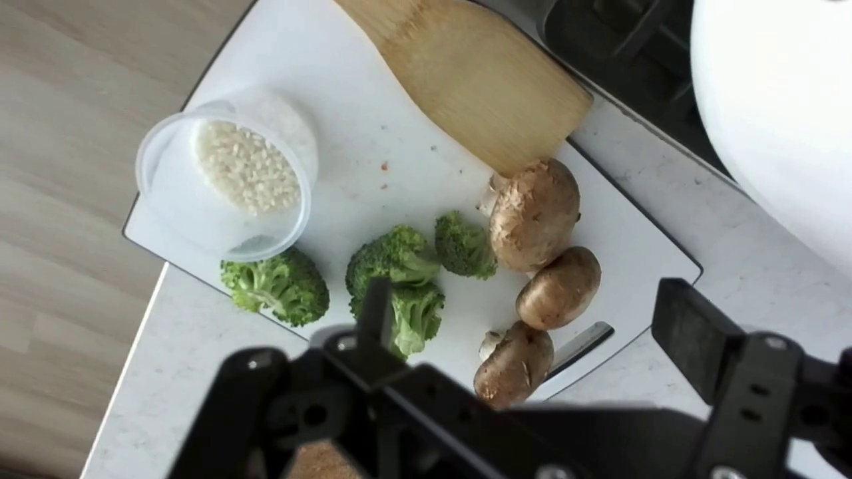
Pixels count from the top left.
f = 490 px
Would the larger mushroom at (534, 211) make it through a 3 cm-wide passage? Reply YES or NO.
NO
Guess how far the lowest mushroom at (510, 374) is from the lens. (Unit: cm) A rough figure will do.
~29 cm
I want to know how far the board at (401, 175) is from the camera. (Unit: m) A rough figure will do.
~0.27 m
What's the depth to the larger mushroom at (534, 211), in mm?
~229 mm
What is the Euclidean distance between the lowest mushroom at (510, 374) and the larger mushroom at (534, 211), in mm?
~114 mm
